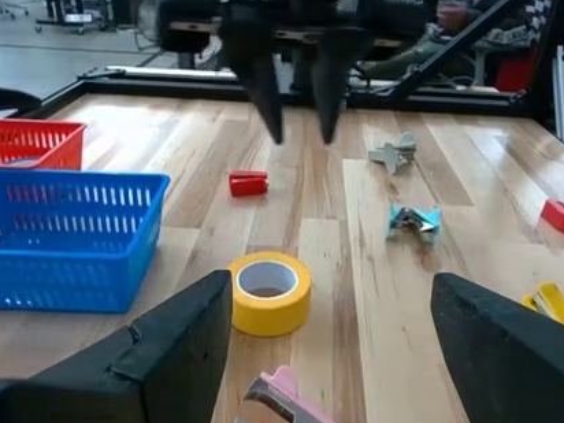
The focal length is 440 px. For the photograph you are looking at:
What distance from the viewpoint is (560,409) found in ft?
0.20

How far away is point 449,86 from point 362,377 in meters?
0.65

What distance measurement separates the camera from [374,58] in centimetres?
34.8

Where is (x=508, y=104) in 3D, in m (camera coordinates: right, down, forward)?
(0.372, -0.175, 0.717)

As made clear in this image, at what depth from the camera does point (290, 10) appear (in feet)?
0.98

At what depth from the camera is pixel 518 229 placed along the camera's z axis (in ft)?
1.38

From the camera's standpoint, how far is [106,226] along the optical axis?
0.38 meters

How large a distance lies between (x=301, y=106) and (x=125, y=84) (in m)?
0.30

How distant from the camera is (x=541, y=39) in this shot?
0.65 meters

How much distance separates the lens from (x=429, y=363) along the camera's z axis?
277mm

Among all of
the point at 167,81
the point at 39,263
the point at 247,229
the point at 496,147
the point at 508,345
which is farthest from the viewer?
the point at 167,81

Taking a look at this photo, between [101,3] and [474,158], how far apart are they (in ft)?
13.66

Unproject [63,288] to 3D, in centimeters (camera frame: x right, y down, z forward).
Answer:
(-14.2, 5.0, 29.0)

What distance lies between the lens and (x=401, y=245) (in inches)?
15.35

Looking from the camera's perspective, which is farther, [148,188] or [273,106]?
[148,188]

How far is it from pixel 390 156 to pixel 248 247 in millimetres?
246

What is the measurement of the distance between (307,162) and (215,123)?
0.18 meters

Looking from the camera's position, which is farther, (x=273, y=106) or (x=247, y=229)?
(x=247, y=229)

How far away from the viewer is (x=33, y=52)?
3.42 m

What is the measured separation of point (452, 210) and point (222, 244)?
23.6 centimetres

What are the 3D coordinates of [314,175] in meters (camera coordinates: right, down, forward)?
(0.037, -0.040, 0.507)

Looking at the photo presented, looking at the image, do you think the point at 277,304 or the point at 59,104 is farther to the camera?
the point at 59,104

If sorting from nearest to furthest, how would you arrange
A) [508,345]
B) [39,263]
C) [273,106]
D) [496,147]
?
[508,345]
[39,263]
[273,106]
[496,147]
